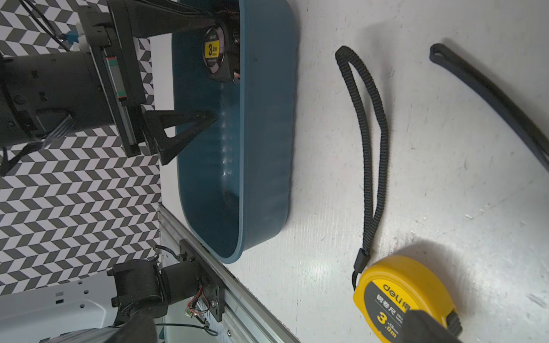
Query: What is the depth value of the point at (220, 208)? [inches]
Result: 13.0 in
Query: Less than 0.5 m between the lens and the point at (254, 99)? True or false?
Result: true
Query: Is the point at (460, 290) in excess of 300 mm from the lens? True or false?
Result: false
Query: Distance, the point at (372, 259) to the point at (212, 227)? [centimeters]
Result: 17.6 cm
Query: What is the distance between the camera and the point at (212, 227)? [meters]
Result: 0.297 m
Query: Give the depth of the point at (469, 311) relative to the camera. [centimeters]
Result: 15.2 cm
